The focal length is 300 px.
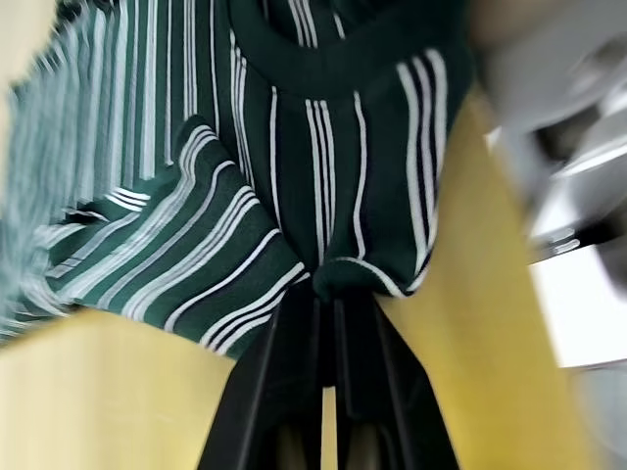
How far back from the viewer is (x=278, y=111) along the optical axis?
0.434ft

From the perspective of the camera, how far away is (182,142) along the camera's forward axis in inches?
6.09

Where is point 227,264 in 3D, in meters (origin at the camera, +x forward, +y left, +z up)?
(0.131, 0.040, -0.004)

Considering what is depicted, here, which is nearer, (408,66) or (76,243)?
(408,66)

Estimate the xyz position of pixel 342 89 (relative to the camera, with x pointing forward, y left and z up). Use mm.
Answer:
(119, -10, 66)

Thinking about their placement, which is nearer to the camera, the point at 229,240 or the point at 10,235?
the point at 229,240

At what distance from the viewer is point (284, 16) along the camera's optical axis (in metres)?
0.136

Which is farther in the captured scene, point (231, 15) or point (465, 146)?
point (231, 15)

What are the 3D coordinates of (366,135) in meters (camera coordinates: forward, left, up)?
(0.109, -0.018, 0.044)

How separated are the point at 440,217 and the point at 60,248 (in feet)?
0.720

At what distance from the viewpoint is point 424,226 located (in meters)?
0.098

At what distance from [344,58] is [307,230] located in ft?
0.233

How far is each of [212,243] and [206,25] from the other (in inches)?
4.98

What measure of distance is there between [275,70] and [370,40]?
0.148 ft

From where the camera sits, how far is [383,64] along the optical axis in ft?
0.364

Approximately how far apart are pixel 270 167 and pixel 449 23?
0.270 feet

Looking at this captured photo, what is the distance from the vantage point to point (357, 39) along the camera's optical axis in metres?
0.117

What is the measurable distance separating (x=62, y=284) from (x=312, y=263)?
0.163 metres

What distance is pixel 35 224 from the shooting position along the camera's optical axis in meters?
0.223

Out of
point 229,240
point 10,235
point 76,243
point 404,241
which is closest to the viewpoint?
point 404,241

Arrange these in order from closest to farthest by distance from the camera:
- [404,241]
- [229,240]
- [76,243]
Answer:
[404,241], [229,240], [76,243]

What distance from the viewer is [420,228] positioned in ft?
0.323

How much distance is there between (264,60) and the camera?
13.9cm
